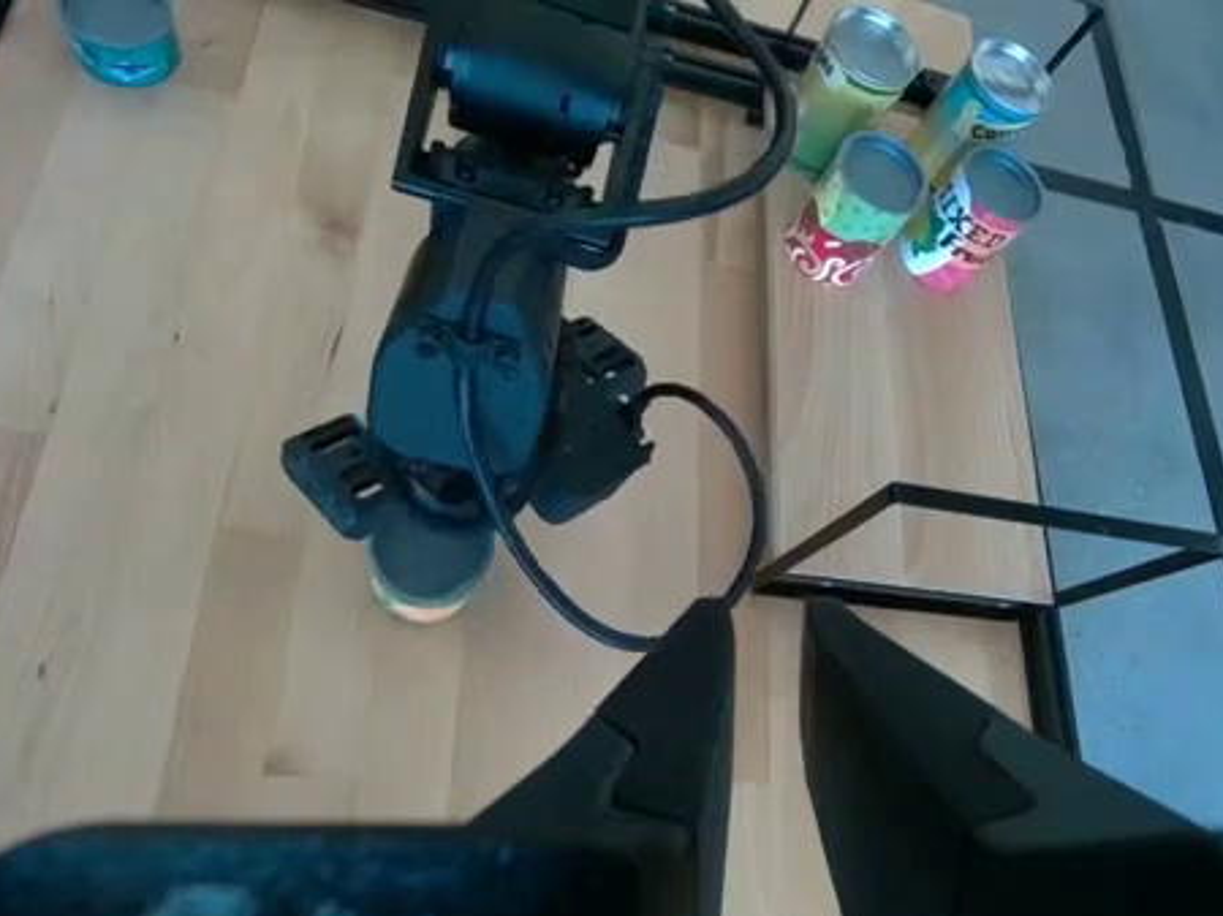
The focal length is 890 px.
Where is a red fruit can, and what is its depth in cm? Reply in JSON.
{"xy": [865, 199], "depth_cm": 55.6}
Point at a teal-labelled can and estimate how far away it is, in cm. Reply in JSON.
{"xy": [110, 53], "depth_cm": 54.7}
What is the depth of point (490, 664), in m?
0.508
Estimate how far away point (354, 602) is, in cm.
49.8
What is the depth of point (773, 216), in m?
0.646
